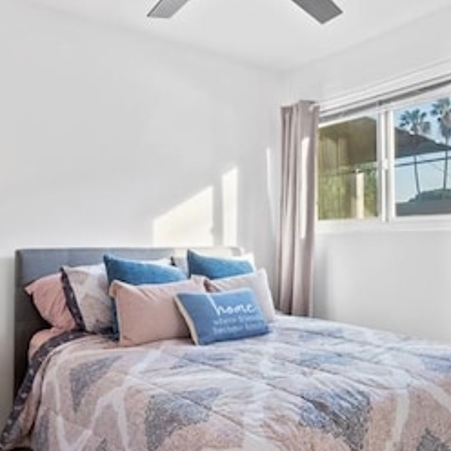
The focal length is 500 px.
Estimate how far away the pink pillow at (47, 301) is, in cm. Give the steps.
Opposite edges: (45, 275), (62, 330)
Actual span ≈ 32.0 cm
Span in the image = sqrt((62 - 45)^2 + (330 - 275)^2) = 58 px
Depth = focal length * actual span / span in the image = 500 * 32.0 / 58 = 275.9 cm
